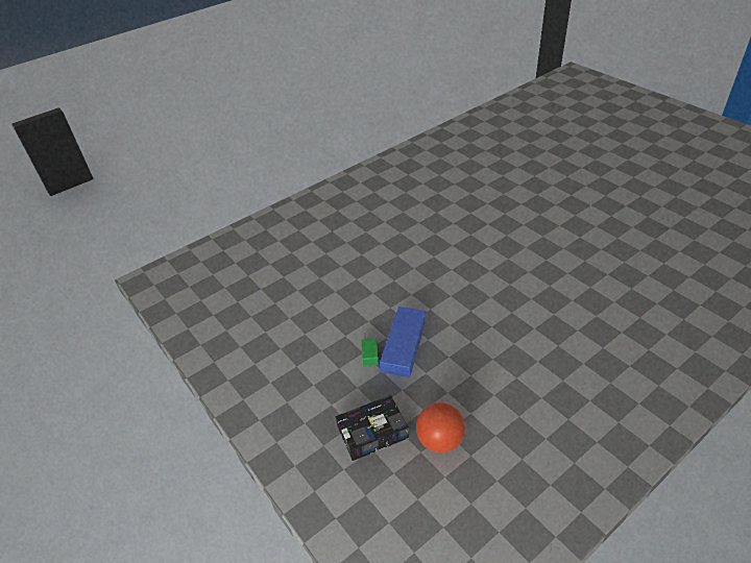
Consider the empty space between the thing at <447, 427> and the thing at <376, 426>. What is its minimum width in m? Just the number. 0.01
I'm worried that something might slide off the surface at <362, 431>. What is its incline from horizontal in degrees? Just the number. 0
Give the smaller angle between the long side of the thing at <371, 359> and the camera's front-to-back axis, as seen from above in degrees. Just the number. 0
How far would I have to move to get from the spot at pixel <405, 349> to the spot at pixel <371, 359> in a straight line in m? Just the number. 0.05
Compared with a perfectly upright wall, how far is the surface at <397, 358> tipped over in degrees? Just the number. 90
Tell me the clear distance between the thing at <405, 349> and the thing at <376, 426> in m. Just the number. 0.06
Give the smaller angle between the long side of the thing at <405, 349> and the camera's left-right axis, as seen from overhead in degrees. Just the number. 75
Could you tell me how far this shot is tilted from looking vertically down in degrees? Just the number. 47
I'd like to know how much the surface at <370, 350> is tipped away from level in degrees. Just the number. 1
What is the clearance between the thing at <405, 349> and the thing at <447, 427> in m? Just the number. 0.08
